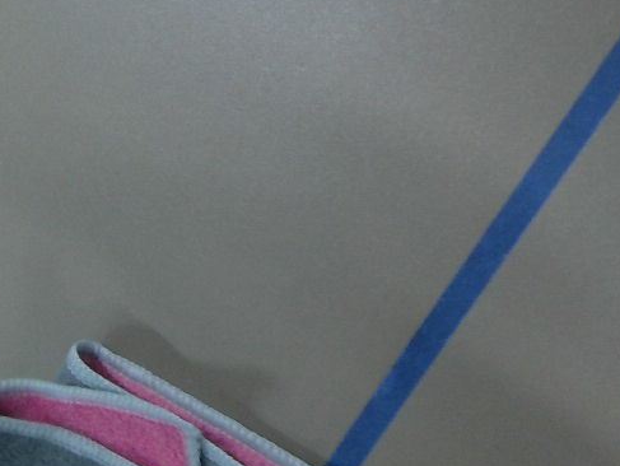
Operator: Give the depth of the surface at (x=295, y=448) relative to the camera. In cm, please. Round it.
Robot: 22 cm.
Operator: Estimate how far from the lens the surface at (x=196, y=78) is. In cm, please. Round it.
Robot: 23 cm.
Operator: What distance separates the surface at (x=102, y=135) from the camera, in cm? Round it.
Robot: 24 cm.
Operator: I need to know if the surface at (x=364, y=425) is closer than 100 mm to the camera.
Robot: No.
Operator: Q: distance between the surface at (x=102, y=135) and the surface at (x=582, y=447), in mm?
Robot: 208 mm.
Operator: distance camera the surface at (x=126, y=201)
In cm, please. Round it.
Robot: 23 cm.
